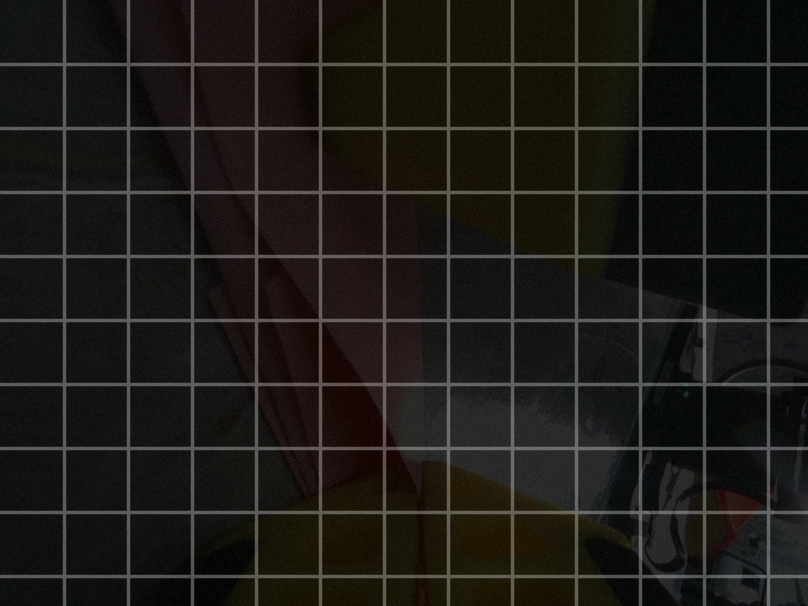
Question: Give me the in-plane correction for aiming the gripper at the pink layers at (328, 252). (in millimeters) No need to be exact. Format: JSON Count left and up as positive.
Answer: {"left_mm": 13, "up_mm": 46}

